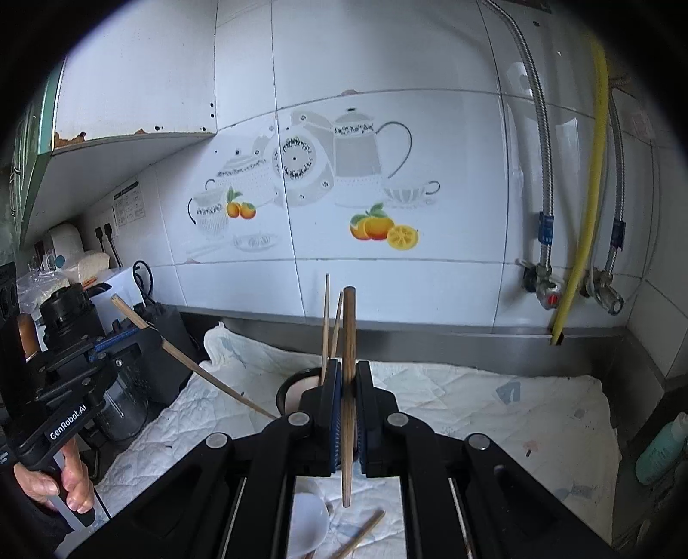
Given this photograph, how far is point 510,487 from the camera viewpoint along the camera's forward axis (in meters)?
0.047

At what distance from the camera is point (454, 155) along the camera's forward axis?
0.977ft

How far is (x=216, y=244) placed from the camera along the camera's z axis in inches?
18.27

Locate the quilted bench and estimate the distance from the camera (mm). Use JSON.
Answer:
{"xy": [494, 412], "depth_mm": 347}

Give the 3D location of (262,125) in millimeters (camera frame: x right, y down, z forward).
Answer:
(-131, -273, 341)

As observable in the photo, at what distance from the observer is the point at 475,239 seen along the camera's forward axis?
341 millimetres

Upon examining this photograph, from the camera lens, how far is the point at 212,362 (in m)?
0.507

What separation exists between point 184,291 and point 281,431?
61.0cm

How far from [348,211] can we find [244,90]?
28.6 centimetres

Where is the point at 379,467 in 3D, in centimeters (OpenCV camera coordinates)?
(1.0, 5.0, 6.6)

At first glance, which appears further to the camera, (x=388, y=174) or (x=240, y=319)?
(x=240, y=319)

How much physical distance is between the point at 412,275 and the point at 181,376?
0.495m

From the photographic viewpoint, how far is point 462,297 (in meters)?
0.385

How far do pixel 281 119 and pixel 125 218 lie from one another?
0.546 meters

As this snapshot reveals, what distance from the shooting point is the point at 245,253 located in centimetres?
45.6

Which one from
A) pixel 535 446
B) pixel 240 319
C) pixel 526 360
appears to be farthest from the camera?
pixel 240 319

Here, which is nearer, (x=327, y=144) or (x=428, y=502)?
(x=428, y=502)

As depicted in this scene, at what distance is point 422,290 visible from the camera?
0.399 m
